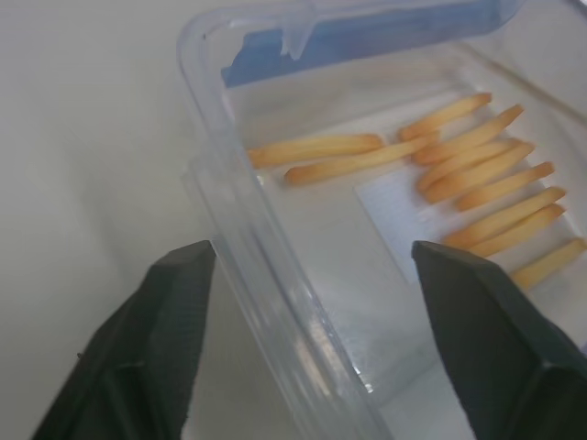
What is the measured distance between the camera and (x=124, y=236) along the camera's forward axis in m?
0.13

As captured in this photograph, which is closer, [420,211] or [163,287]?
[163,287]

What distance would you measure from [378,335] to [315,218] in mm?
53

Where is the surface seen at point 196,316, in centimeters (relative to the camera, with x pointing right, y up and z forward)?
(-2.2, -2.2, 8.2)

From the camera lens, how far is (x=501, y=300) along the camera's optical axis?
66 millimetres

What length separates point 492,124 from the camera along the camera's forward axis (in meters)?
0.19

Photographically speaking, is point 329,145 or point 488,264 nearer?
point 488,264

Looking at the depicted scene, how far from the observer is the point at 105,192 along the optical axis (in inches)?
5.25

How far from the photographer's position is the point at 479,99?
0.19 m

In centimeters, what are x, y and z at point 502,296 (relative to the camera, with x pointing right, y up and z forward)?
(3.9, -1.4, 6.7)

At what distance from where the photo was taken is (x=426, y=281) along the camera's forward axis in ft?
0.31

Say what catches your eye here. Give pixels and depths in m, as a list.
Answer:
- food strips [477,197]: 0.174 m

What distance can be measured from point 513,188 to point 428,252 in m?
0.12

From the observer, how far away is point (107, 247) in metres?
0.13

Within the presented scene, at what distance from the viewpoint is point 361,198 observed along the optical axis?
0.16 meters

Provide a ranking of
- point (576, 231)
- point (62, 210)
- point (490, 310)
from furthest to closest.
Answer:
point (576, 231) → point (62, 210) → point (490, 310)

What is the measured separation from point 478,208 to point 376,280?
68 millimetres

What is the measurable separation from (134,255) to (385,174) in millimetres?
113
